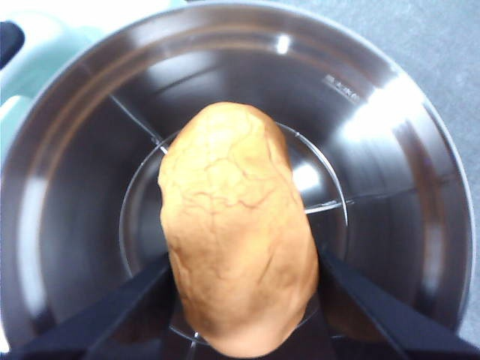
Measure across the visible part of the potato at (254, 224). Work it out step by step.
Real span ≈ 3.9 cm
Edges: (169, 249), (303, 210)
Span in pixels = √((303 - 169)² + (249 - 210)²) = 140 px
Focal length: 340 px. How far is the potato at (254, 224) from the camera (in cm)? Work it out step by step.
Distance from the camera = focal length × real span / span in pixels = 340 × 3.9 / 140 = 9.5 cm
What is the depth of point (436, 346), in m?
0.067
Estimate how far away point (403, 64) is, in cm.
26.7
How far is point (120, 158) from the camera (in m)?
0.149
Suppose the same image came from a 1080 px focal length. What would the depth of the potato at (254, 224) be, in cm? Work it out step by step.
Distance from the camera = focal length × real span / span in pixels = 1080 × 3.9 / 140 = 30.1 cm
